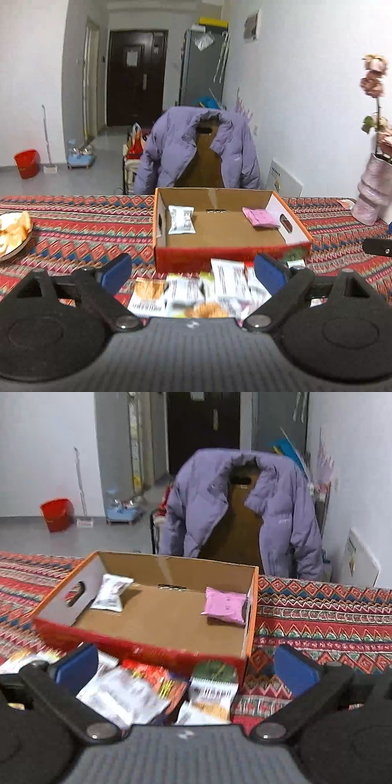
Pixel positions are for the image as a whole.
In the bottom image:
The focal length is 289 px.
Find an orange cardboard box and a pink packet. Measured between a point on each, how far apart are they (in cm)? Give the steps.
Orange cardboard box: at (144, 649), depth ~ 35.2 cm
Pink packet: at (225, 605), depth ~ 49.1 cm
Gap across the image ~ 12.7 cm
Depth gap = 49.1 - 35.2 = 13.9 cm
Total distance = sqrt(gap across the image**2 + depth gap**2) = sqrt(12.7**2 + 13.9**2) = 18.8 cm
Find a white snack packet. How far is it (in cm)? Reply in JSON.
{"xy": [111, 592], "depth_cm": 51.7}
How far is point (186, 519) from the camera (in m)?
1.239
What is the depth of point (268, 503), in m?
1.052
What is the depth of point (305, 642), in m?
0.432
